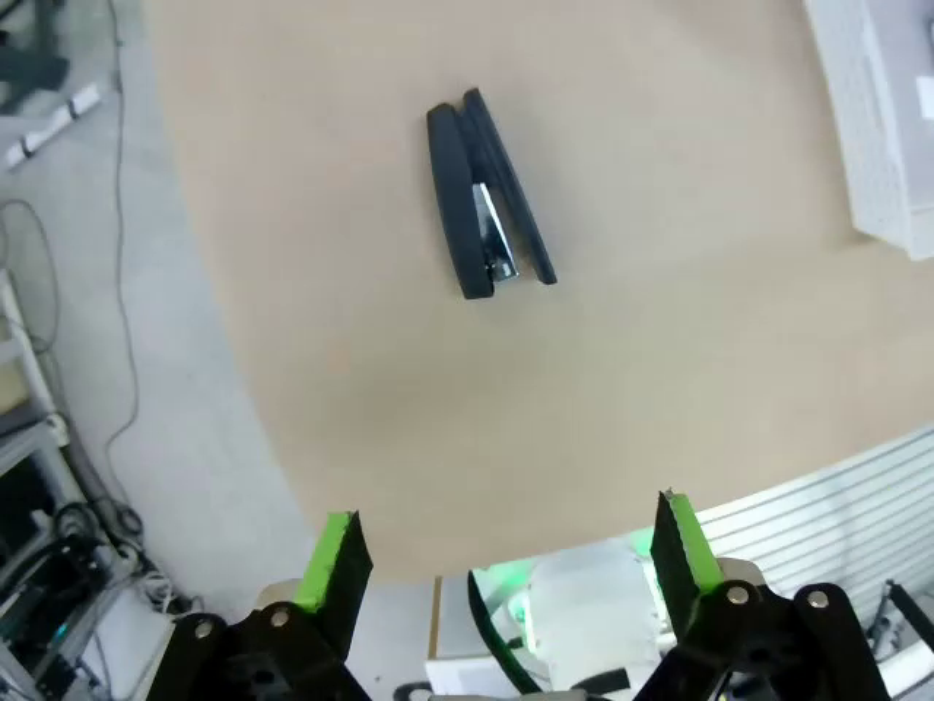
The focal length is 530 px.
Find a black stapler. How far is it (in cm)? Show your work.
Pixel: (472, 167)
Edge pixels: (441, 212), (518, 184)
Size in the image = sqrt((518 - 441)**2 + (212 - 184)**2) = 82 px
True size ~ 4.6 cm
Depth = focal length * true size / size in the image = 530 * 4.6 / 82 = 29.7 cm
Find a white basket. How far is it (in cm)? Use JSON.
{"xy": [873, 43], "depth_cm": 21.1}
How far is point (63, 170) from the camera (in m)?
1.046
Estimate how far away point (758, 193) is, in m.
0.312
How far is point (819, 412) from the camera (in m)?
0.368
